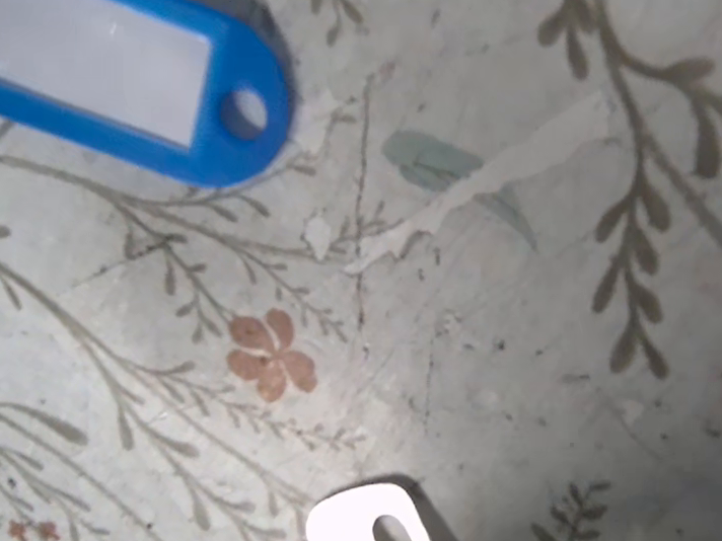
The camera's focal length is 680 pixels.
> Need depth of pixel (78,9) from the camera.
99 mm
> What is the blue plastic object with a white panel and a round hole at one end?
A key tag
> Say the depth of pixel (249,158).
100 mm
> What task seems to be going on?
The camera seems to be moving over a surface to find or pick up small tagged items, though no grasp is visible.
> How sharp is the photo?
It is rather soft and slightly blurry.
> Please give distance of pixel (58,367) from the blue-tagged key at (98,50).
49 mm
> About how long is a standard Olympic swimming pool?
50 metres
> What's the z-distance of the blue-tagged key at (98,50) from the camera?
100 mm
